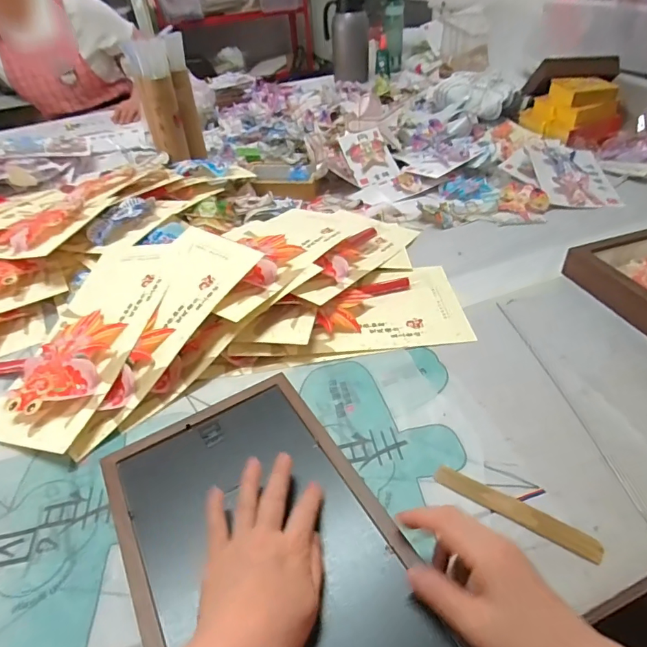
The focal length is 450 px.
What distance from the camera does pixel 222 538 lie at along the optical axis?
343mm

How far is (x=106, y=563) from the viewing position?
0.401m

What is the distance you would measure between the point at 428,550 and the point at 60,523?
0.349 metres

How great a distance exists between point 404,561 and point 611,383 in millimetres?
327

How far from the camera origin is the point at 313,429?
1.456 ft

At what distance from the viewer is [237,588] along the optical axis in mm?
294

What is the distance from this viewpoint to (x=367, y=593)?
32.9 centimetres

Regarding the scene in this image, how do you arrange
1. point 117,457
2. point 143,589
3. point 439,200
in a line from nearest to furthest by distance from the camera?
point 143,589 < point 117,457 < point 439,200

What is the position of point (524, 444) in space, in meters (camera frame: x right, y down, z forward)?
(0.212, 0.127, 0.473)

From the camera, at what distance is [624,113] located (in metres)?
1.133

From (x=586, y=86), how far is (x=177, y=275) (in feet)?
3.301

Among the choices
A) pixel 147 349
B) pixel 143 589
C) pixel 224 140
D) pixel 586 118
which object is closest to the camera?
pixel 143 589

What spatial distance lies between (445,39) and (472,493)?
5.597 feet

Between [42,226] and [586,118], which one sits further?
[586,118]

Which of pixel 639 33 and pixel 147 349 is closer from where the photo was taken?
pixel 147 349

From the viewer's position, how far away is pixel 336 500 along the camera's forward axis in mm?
388

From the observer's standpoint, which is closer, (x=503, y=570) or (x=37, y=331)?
(x=503, y=570)

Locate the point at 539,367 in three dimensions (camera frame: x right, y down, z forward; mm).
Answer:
(262, 54, 545)

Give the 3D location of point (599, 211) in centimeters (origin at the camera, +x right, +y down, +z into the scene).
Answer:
(52.6, -21.2, 85.4)

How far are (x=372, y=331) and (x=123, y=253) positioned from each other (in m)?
0.412

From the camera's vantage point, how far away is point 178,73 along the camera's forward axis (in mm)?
958

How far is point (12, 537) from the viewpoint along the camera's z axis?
43.3cm

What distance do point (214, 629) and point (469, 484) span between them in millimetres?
264
